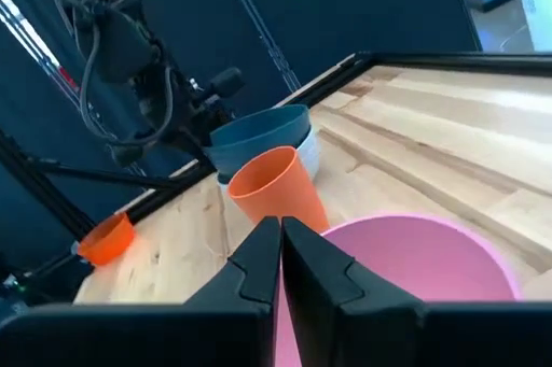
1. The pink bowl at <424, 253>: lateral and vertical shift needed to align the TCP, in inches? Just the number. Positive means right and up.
(+3.9, -2.7)
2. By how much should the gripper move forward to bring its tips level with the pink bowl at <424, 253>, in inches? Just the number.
3.6
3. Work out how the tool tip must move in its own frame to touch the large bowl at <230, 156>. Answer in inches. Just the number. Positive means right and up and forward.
(-1.3, -2.9, +12.0)
